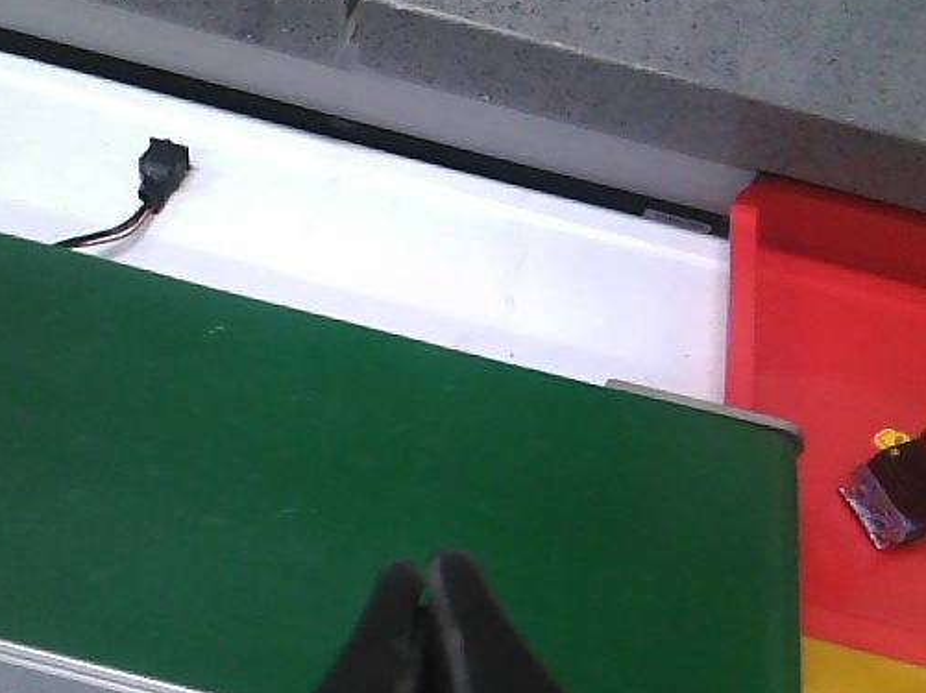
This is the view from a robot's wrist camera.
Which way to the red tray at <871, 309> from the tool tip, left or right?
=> right
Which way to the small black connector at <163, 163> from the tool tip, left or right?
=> left
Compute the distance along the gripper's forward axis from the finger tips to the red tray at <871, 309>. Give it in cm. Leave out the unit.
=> 37.3
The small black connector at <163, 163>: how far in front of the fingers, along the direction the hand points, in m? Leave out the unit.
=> 0.380
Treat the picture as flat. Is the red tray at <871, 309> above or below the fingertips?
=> above
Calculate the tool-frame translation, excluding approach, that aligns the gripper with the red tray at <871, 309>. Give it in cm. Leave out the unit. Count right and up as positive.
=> [23.4, -6.4]
